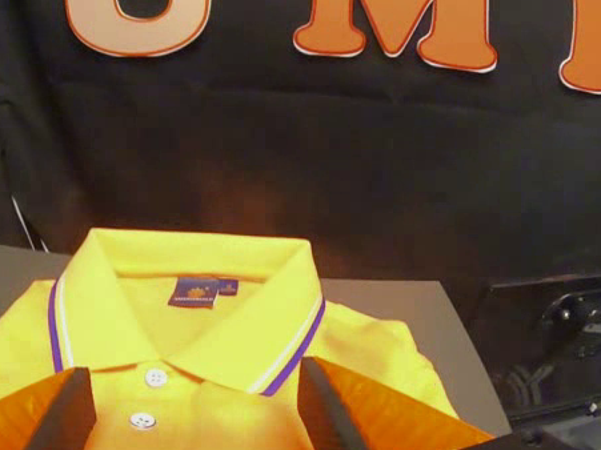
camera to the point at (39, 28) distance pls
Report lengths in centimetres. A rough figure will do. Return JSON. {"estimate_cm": 60}
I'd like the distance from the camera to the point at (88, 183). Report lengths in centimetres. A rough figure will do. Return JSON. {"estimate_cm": 79}
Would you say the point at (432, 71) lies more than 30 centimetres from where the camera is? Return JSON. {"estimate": true}
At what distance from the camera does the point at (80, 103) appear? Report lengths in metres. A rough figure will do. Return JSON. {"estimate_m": 0.69}
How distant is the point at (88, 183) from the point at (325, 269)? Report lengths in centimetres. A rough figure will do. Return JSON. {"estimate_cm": 52}
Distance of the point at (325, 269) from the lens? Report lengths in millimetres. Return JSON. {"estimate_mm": 868}
